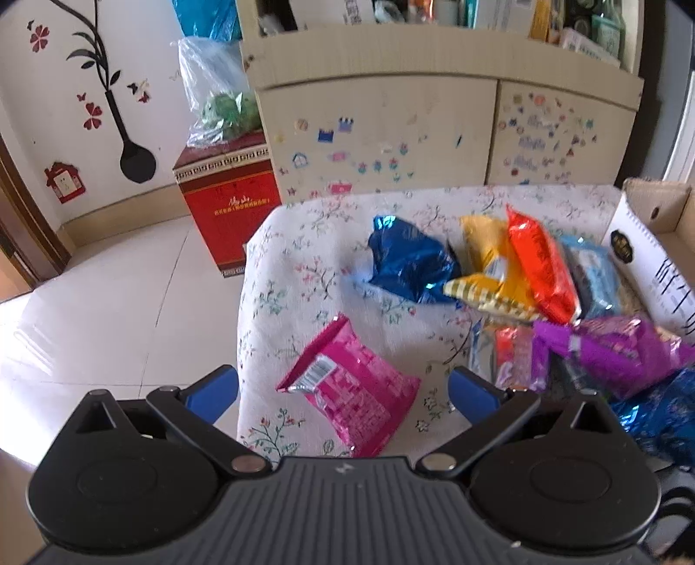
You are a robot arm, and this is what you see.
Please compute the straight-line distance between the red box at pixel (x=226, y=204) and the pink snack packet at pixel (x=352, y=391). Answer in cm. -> 50.2cm
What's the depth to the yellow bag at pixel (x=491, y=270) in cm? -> 21.4cm
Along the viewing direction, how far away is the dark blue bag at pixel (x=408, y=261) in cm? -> 23.2cm
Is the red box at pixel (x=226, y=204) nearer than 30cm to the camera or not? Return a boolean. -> false
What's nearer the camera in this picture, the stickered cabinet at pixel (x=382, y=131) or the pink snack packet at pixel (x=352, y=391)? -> the pink snack packet
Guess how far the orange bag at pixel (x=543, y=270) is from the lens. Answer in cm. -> 18.9cm
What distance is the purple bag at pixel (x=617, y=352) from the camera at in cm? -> 14.4cm
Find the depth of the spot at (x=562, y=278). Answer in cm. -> 19.0cm
